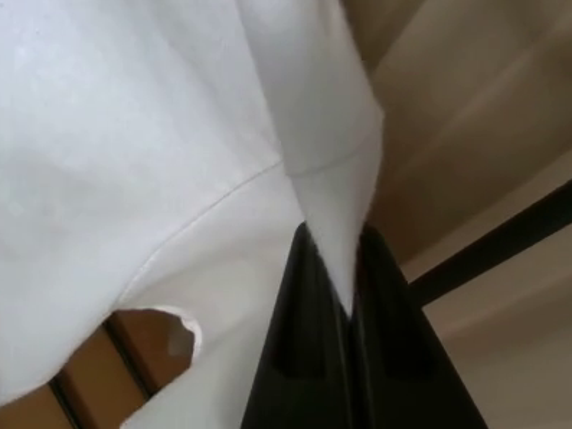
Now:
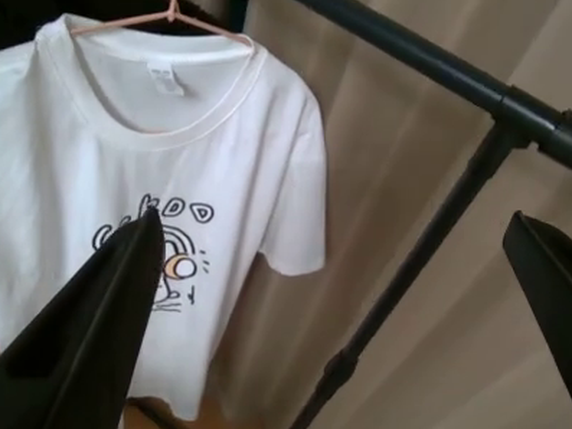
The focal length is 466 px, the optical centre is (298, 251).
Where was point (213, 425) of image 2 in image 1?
[165, 348]
